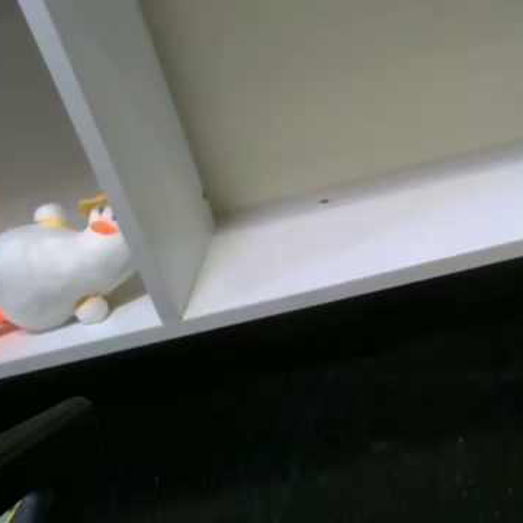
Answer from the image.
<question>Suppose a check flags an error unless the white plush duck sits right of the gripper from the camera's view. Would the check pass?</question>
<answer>No</answer>
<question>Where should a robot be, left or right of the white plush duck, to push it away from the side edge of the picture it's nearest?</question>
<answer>Left</answer>
